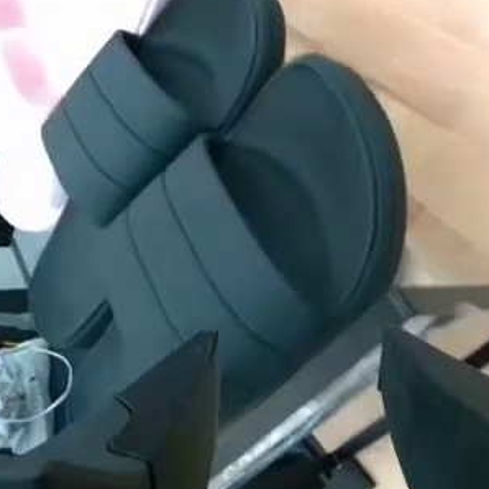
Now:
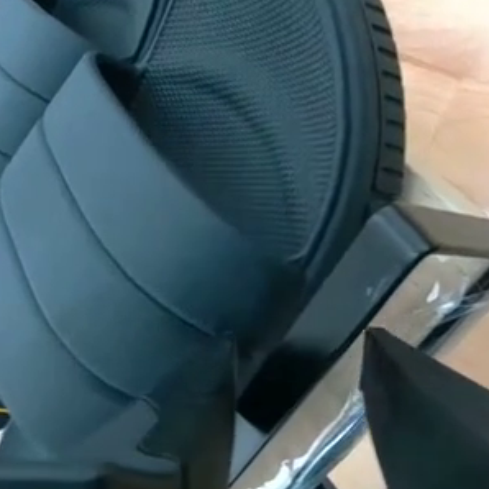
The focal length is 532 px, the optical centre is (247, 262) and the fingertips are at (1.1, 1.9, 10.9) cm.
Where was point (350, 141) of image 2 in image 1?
[375, 237]
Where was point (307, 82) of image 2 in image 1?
[347, 184]
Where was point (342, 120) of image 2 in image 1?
[372, 220]
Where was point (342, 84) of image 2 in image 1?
[372, 193]
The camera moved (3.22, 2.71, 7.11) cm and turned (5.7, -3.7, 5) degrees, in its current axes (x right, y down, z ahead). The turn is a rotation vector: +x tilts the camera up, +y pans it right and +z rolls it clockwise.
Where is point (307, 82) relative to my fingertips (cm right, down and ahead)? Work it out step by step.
Same point in image 1: (347, 184)
Lens distortion: small
With the camera's turn undone = (347, 184) rotated by (-5.7, 3.7, -5) degrees = (377, 227)
Shift in y = 227 - 82 = 145 px
Pixels from centre = 227 - 262 = -35 px
Depth = (focal length * move down - pixels from centre * move ahead) / shift = (532 * 2.71 - (-35) * 7.11) / 145 = (1441.72 - (-248.85)) / 145 = 1690.57 / 145 = 11.7 cm
Right of the camera = (x - centre x) * depth / focal length = (307 - 247) * 11.7 / 532 = 1.3 cm
Down from the camera = (y - centre y) * depth / focal length = (82 - 262) * 11.7 / 532 = -4.0 cm
Offset = (right, down, depth) - fingertips = (1.3, -4.0, 11.7) - (1.1, 1.9, 10.9) = (0.2, -5.9, 0.8) cm
Between the fingers? no
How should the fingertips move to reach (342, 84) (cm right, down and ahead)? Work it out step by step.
Same point in image 1: (372, 193)
Lens distortion: small
With the camera's turn undone = (372, 193) rotated by (-5.7, 3.7, -5) degrees = (403, 233)
Shift in y = 233 - 84 = 149 px
Pixels from centre = 233 - 262 = -29 px
Depth = (focal length * move down - pixels from centre * move ahead) / shift = (532 * 2.71 - (-29) * 7.11) / 149 = (1441.72 - (-206.19)) / 149 = 1647.91 / 149 = 11.1 cm
Right of the camera = (x - centre x) * depth / focal length = (342 - 247) * 11.1 / 532 = 2.0 cm
Down from the camera = (y - centre y) * depth / focal length = (84 - 262) * 11.1 / 532 = -3.7 cm
Offset = (right, down, depth) - fingertips = (2.0, -3.7, 11.1) - (1.1, 1.9, 10.9) = (0.9, -5.6, 0.2) cm
Between the fingers? no
